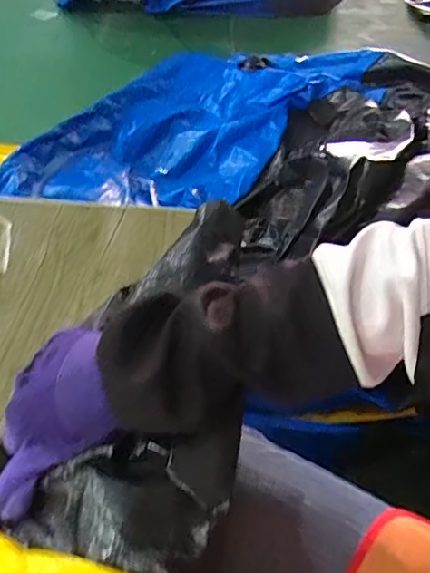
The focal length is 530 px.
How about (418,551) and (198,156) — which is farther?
(198,156)

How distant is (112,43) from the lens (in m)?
1.73

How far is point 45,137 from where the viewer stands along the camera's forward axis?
89.7 centimetres

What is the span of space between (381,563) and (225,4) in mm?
1890

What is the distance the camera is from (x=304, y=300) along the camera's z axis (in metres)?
0.34

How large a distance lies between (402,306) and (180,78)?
0.96 m

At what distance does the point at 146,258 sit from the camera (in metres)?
0.54

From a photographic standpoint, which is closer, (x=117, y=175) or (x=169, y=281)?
(x=169, y=281)

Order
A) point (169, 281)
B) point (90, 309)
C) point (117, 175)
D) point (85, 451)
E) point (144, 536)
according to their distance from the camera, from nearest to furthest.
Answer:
point (144, 536)
point (85, 451)
point (169, 281)
point (90, 309)
point (117, 175)

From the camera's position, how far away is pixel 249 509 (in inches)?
17.57

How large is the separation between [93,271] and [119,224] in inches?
2.52

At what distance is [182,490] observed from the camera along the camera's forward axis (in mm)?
354

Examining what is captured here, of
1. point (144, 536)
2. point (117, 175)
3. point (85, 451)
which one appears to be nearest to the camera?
point (144, 536)

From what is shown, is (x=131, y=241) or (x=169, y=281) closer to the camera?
(x=169, y=281)

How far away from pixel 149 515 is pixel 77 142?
77.5cm

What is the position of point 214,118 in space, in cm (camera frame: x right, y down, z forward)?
(-0.1, -35.3, 108.1)

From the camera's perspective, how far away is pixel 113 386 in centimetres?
35.0

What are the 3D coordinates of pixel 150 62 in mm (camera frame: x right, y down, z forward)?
(-216, -744, 1701)

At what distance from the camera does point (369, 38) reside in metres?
1.93

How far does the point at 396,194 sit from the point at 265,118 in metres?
0.41

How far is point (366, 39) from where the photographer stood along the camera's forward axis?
1.90 metres

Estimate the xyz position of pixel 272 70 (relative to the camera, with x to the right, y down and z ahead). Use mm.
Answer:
(129, -488, 1147)

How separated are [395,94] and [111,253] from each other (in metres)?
0.73
